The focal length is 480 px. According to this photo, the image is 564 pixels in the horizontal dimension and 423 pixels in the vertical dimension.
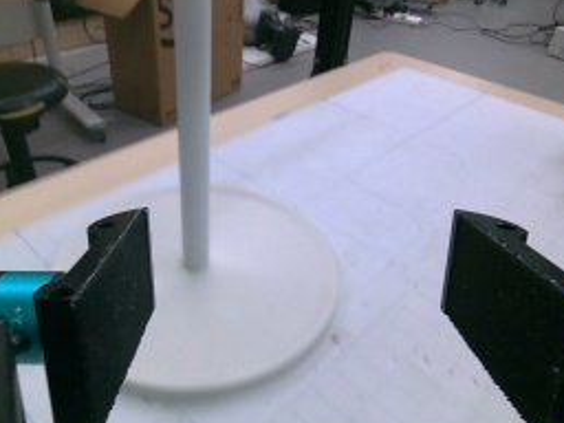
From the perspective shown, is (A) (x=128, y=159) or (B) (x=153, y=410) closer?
(B) (x=153, y=410)

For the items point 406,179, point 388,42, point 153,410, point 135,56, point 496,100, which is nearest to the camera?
point 153,410

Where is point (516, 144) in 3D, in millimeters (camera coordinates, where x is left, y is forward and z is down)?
(-270, 569, -78)

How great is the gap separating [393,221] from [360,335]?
0.454ft

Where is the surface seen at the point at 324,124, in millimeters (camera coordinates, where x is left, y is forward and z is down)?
(-50, 573, -103)

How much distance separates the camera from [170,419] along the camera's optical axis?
26.1cm

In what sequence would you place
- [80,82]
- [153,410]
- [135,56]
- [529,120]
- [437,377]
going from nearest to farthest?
[153,410] → [437,377] → [529,120] → [135,56] → [80,82]

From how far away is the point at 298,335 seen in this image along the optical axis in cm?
30.3

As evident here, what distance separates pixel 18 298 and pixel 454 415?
27.1cm

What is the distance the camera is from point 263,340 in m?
0.298

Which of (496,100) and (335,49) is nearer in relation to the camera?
(496,100)

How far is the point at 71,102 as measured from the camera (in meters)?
1.899

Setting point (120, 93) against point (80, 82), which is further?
point (80, 82)

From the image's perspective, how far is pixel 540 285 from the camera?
76 millimetres

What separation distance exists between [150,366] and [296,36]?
2574 mm

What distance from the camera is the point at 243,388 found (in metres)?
0.277

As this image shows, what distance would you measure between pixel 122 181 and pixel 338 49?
1284mm

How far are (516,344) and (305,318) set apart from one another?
0.785 ft

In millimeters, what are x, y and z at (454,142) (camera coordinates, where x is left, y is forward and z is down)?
(-197, 561, -79)

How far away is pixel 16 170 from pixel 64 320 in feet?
4.243

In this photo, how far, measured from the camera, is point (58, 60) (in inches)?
73.19

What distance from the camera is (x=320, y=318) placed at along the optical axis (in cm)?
31.7

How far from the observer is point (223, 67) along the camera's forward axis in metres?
2.128
